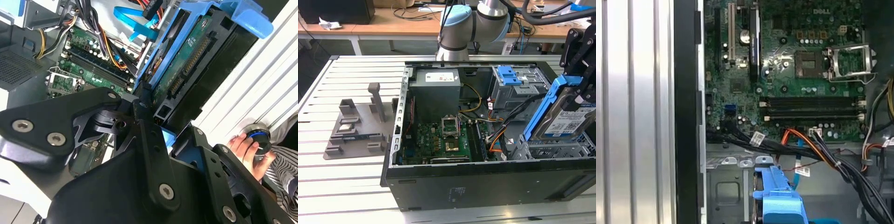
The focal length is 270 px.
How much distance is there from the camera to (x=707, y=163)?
0.267 meters

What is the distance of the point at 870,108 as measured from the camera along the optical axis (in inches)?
16.20

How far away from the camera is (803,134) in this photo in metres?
0.367

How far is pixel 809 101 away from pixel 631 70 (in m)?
0.279

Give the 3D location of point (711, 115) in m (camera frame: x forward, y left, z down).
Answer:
(0.402, 0.049, 0.006)

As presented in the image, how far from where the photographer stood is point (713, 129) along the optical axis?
393 millimetres

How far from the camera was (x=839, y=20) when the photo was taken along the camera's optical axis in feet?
1.370

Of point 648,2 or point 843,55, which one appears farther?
point 648,2

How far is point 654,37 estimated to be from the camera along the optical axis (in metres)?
0.437

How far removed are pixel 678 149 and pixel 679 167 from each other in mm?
16

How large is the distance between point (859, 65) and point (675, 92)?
29.5 centimetres

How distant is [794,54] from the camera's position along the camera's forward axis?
0.413 metres

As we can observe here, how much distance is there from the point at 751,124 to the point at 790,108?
6.3 centimetres

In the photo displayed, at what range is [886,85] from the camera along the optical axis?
401mm

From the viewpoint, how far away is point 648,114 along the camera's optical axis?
16.68 inches

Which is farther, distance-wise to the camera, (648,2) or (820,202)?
(648,2)

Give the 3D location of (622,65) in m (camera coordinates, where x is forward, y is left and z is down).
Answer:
(0.432, 0.190, -0.072)

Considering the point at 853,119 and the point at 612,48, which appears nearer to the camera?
the point at 853,119

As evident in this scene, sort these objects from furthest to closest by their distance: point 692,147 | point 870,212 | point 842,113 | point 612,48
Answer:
point 612,48 → point 842,113 → point 870,212 → point 692,147

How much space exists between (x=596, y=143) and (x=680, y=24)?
26.8cm

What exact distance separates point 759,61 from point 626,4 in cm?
25.1

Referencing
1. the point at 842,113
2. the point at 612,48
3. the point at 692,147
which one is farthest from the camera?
the point at 612,48

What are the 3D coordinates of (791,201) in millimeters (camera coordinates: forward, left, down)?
(120, -22, 41)
